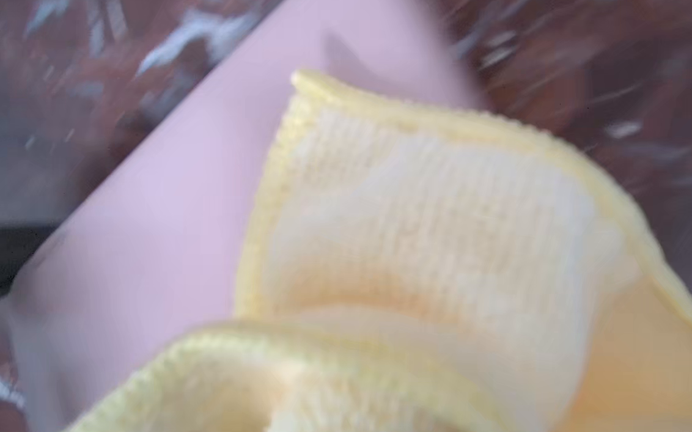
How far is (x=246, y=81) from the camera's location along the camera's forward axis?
11.4 centimetres

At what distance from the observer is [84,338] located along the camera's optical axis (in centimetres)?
13.5

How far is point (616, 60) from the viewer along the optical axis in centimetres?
9.1

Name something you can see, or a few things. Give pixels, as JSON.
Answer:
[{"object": "yellow cloth", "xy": [458, 288]}]

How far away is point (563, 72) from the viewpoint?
0.311 ft

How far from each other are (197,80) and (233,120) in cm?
2.1

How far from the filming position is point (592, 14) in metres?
0.089

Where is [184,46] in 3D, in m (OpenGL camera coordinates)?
(-0.047, 0.046, -0.123)

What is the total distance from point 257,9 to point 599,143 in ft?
0.310

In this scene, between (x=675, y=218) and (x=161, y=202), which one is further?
(x=161, y=202)

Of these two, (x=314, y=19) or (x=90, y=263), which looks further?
(x=90, y=263)

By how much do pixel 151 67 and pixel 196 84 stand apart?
0.016 m

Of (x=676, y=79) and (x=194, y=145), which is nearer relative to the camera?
(x=676, y=79)

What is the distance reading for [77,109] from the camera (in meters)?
0.144

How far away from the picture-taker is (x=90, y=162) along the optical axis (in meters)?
0.151

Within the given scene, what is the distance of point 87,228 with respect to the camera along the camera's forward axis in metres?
0.131

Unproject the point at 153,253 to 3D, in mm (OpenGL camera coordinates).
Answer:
(-56, -10, -125)

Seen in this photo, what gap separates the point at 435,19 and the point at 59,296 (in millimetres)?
137
